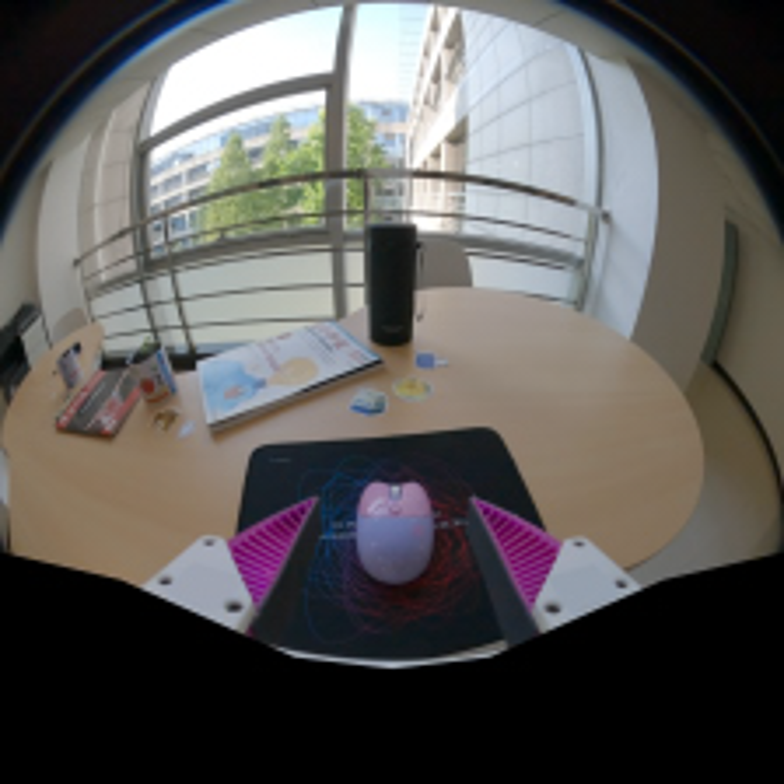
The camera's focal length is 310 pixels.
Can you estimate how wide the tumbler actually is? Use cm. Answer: Roughly 8.1 cm.
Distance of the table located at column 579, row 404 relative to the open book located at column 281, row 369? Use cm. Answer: 47.3 cm
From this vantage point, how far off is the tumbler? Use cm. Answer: That's 47.2 cm.
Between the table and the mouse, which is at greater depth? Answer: The table is deeper.
